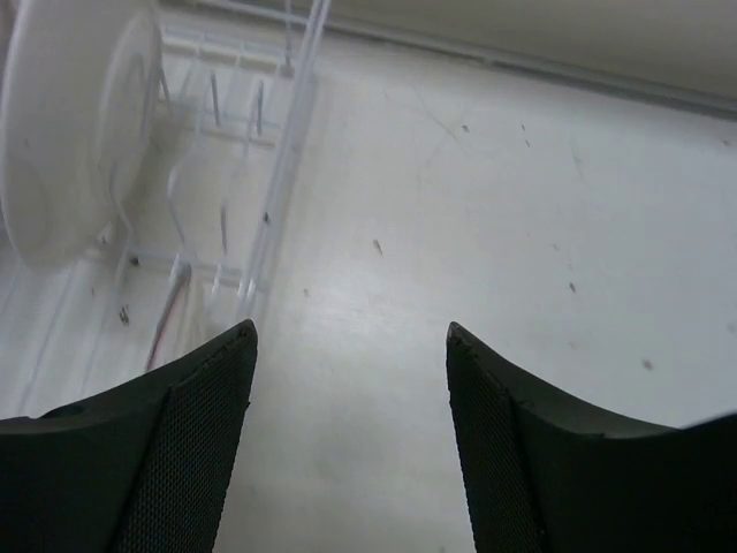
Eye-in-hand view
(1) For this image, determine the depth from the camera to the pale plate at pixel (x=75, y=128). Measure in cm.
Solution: 20 centimetres
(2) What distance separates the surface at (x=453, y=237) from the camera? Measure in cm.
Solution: 33 centimetres
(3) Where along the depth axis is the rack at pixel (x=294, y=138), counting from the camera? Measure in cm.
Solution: 34 centimetres
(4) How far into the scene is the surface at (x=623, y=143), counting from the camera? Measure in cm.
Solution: 36 centimetres
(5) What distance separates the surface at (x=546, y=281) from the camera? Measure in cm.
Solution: 32 centimetres
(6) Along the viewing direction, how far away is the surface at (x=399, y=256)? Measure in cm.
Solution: 32 centimetres
